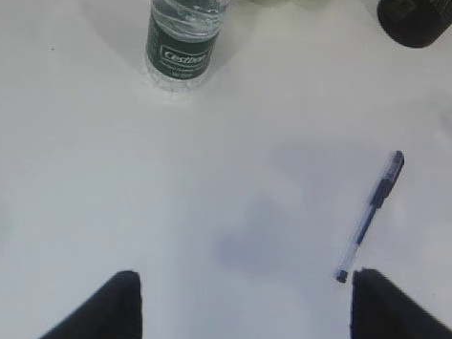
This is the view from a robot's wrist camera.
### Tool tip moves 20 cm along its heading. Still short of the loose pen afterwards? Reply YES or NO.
YES.

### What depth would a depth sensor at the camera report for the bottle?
35.2 cm.

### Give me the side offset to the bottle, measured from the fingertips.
Left: 4.5 cm.

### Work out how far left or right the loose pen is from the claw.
Right: 12.0 cm.

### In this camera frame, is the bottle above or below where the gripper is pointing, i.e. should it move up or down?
Up.

